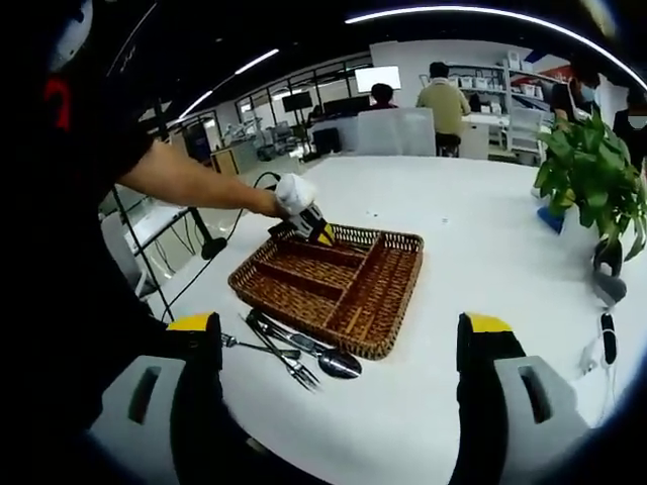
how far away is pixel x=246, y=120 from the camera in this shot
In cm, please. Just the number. 532.0
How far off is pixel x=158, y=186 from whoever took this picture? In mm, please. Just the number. 267
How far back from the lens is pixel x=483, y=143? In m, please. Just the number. 2.295
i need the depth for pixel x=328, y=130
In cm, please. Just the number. 438.7
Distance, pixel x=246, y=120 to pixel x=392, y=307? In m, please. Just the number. 6.495
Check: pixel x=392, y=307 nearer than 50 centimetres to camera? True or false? True.
